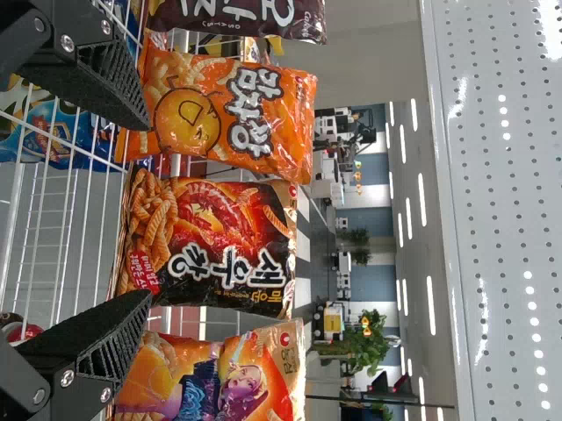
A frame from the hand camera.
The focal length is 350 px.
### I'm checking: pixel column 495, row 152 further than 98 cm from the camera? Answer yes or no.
no

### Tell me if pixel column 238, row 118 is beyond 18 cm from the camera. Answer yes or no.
yes

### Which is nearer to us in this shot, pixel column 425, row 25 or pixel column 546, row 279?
pixel column 546, row 279

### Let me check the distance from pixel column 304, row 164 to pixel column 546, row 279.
29.4 cm

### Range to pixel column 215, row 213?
37.7 cm

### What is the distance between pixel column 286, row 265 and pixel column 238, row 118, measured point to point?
18.0 cm

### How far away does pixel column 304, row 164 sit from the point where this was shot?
42.6 cm

